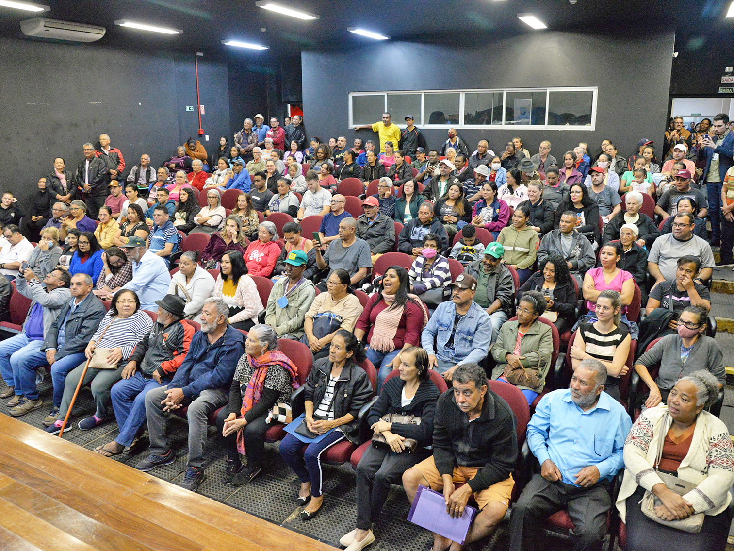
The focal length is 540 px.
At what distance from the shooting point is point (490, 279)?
4.41 m

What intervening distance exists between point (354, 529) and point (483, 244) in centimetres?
324

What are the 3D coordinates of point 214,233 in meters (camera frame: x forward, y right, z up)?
(5.92, -1.66, 0.46)

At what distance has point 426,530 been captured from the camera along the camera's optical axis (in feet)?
9.66

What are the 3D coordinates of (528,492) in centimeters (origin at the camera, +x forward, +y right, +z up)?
(260, 79, -106)

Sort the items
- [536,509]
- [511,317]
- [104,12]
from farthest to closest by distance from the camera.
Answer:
[104,12], [511,317], [536,509]

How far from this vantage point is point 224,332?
385 cm

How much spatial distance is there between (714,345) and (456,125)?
792 centimetres

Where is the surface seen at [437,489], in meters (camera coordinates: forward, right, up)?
(2.84, 0.37, -1.13)

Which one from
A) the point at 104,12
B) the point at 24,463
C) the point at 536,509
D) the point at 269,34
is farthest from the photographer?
the point at 269,34

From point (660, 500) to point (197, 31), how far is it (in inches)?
411

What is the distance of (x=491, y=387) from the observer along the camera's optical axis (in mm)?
3109

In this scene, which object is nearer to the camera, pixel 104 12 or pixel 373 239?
pixel 373 239

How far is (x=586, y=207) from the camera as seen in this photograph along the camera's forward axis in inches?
218

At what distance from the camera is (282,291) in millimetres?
4497

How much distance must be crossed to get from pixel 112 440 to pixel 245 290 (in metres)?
1.49

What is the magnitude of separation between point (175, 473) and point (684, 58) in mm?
12198

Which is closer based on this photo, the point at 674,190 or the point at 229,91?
the point at 674,190

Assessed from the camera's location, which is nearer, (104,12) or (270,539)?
(270,539)

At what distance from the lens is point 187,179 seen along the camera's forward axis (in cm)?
843

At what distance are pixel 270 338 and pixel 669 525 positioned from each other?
241 centimetres

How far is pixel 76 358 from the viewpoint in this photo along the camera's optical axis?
4.34 meters

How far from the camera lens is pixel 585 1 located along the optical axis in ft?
23.5
